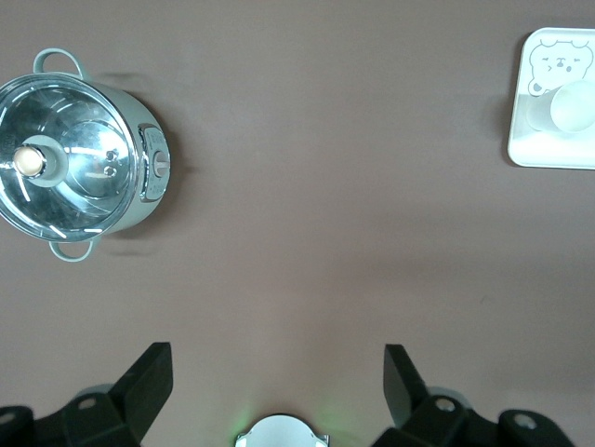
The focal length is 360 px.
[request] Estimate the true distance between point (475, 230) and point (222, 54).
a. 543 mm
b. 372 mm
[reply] a. 543 mm
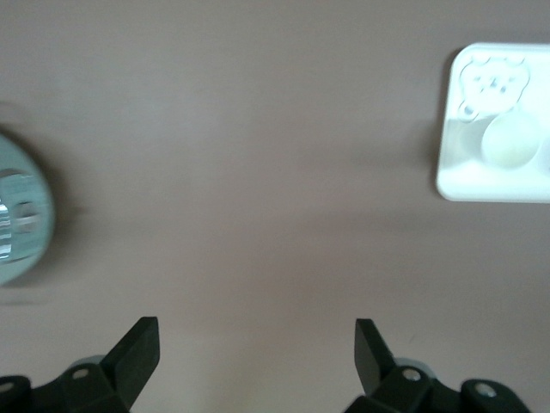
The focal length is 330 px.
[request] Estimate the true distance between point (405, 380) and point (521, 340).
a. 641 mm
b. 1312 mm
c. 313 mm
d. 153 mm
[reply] a. 641 mm
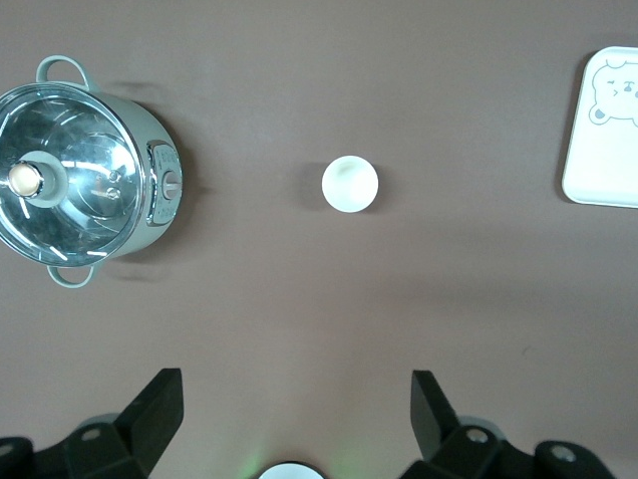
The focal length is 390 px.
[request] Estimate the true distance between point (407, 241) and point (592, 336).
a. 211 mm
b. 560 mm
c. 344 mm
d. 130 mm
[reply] c. 344 mm
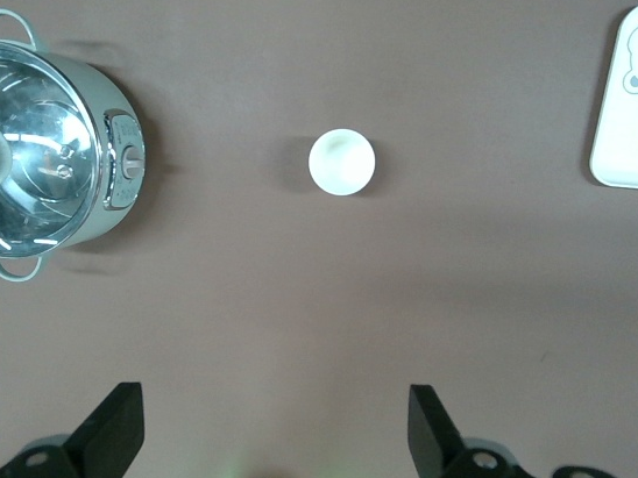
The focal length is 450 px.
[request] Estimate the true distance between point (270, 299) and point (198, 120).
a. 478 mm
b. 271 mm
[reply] b. 271 mm
